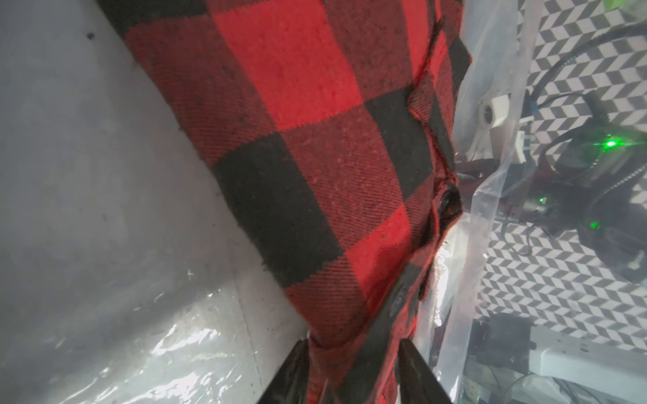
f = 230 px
**Checking: how far is the spot at (265, 108) from my camera right now (m)? Number only.**
0.06

**Estimate depth: the spot at (271, 52). [m] Number only.**
0.06

**Range to the shirt at pixel (298, 140) (m)? Number only.**
0.07

